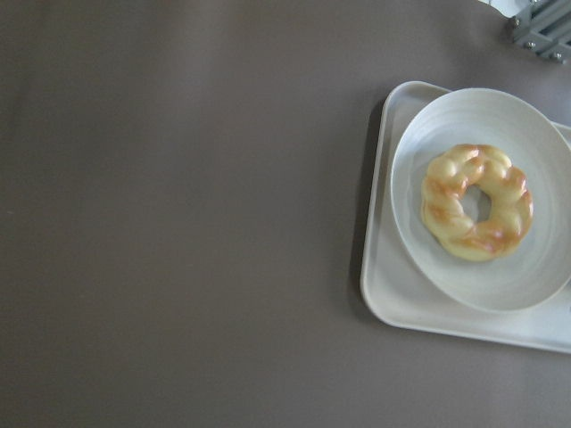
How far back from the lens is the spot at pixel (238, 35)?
The depth of the spot at pixel (238, 35) is 34.4 centimeters.

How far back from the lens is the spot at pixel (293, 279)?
The depth of the spot at pixel (293, 279) is 32.4 centimeters.

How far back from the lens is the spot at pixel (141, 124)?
The depth of the spot at pixel (141, 124) is 31.1 centimeters.

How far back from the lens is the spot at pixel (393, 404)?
The depth of the spot at pixel (393, 404) is 33.3 centimeters.

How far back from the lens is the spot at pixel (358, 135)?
The depth of the spot at pixel (358, 135) is 35.9 centimeters.

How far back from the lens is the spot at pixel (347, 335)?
The depth of the spot at pixel (347, 335) is 33.0 centimeters.

